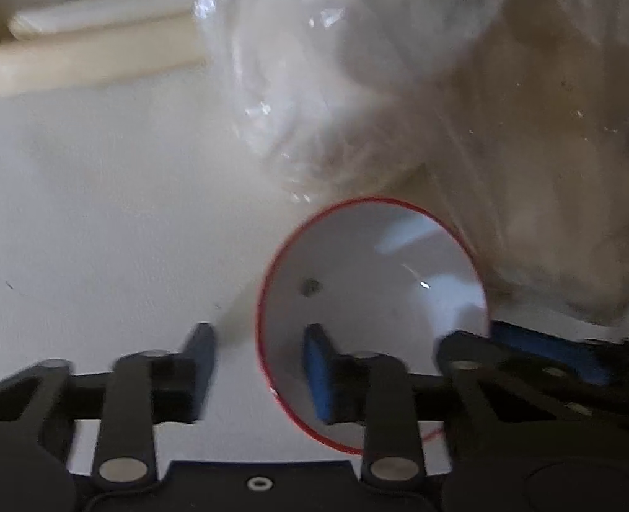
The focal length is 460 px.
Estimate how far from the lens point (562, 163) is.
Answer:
Roughly 4.7 in from the viewpoint.
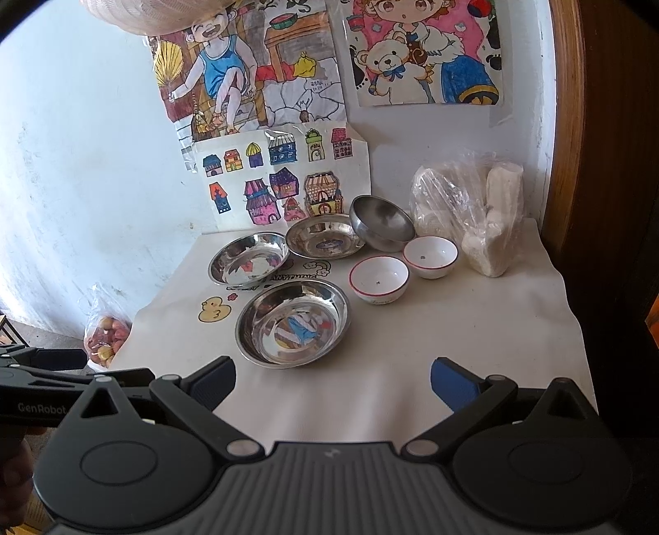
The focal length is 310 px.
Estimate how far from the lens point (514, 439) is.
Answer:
Roughly 2.0 in from the viewpoint.
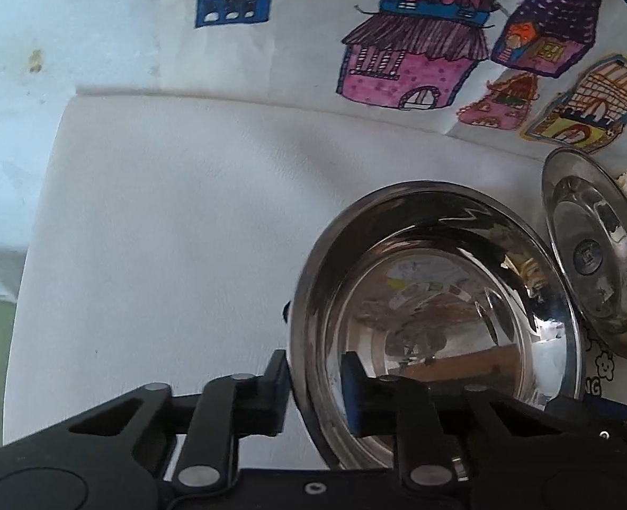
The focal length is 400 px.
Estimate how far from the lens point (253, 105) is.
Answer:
Roughly 8.5 in from the viewpoint.
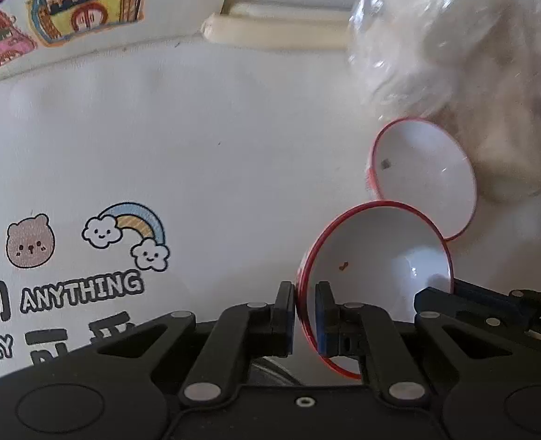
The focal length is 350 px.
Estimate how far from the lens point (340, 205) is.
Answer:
Roughly 9.5 in from the viewpoint.
